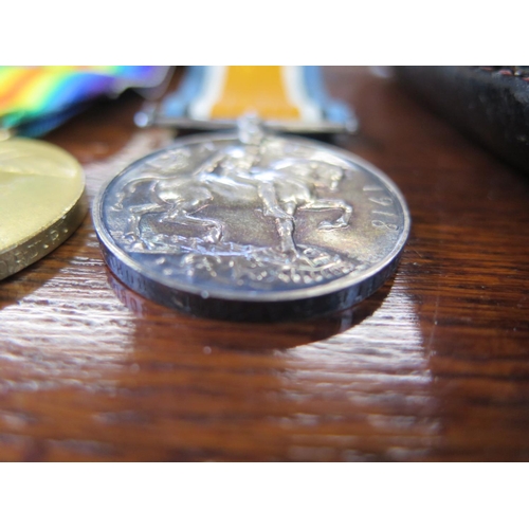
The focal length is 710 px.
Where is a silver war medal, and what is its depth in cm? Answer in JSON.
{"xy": [252, 226], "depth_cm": 8.6}
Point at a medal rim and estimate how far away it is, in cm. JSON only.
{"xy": [251, 294], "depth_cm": 7.6}
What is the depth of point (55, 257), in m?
0.09
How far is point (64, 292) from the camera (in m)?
0.08
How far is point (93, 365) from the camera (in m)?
0.07
